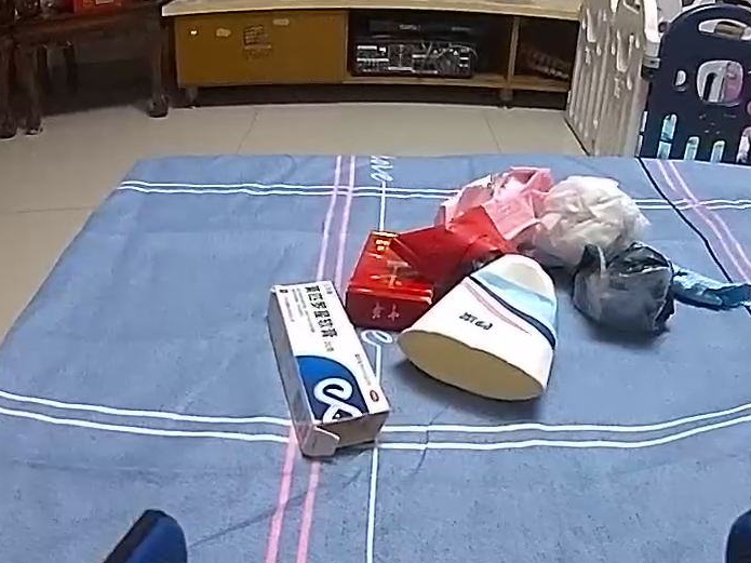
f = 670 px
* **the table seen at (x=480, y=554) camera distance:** 30.2 centimetres.
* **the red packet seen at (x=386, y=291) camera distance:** 43.8 centimetres.
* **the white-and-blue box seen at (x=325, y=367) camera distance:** 37.1 centimetres.
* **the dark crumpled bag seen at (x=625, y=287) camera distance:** 43.6 centimetres.
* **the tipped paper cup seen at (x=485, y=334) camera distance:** 38.6 centimetres.
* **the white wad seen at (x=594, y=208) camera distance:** 48.3 centimetres.
